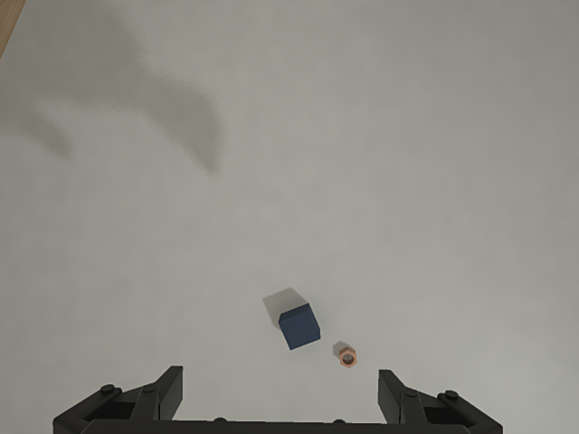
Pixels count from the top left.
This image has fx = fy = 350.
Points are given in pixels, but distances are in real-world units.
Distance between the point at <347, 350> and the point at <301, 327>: 43 mm
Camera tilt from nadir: 7°
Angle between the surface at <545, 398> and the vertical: 90°
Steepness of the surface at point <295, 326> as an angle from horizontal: 0°
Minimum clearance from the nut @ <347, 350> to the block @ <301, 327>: 23 mm
